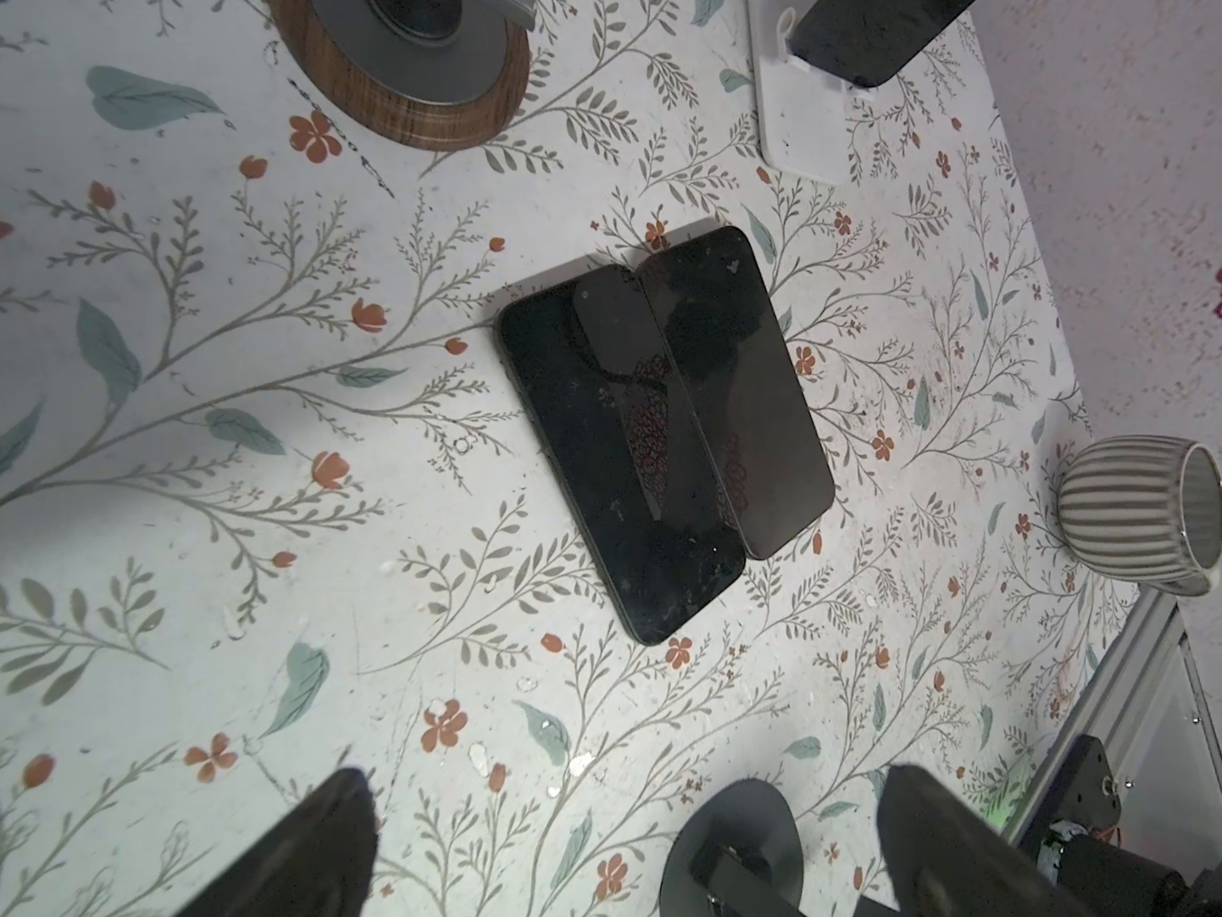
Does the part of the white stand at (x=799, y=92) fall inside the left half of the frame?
no
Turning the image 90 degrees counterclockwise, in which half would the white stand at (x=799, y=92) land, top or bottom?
top
